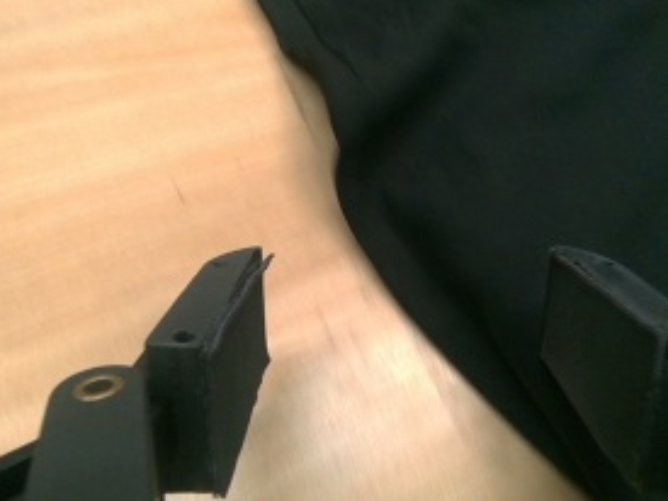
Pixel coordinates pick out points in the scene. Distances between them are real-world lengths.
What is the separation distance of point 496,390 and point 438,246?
3.6 cm

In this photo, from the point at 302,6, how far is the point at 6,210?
116mm

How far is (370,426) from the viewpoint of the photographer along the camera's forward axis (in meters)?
0.118

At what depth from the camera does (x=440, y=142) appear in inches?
6.29

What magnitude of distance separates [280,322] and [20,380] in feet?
0.200

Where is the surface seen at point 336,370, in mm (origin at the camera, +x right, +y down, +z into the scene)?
(1, 28, 124)

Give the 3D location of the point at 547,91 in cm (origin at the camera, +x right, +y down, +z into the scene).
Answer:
(7.0, -5.2, 17.0)

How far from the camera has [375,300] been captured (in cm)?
13.3

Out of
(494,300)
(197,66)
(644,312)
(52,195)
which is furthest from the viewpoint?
(197,66)

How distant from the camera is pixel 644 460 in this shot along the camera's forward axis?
0.072m

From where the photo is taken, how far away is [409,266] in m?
0.129

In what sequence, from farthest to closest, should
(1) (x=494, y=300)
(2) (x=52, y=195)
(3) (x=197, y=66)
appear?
(3) (x=197, y=66) > (2) (x=52, y=195) > (1) (x=494, y=300)

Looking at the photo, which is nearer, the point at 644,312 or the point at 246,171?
the point at 644,312

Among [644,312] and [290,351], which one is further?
[290,351]

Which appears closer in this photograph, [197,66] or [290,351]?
[290,351]

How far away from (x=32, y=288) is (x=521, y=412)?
0.122 m

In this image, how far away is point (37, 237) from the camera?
5.58 inches

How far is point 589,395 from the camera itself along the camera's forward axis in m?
0.084

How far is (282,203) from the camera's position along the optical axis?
14.8cm

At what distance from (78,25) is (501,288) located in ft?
0.552

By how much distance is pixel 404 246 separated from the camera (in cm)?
13.2

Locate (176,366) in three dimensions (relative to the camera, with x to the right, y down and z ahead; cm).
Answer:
(-2.0, 1.5, 6.8)

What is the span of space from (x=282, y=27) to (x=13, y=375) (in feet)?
0.441
